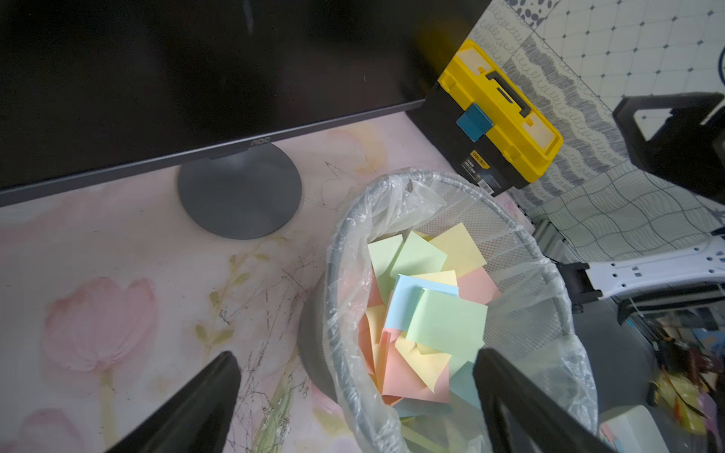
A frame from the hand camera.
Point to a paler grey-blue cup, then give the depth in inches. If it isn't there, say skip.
skip
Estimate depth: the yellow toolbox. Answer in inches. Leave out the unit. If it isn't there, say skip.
21.8
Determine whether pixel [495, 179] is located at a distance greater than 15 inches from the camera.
Yes
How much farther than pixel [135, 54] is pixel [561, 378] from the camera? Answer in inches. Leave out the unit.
2.6
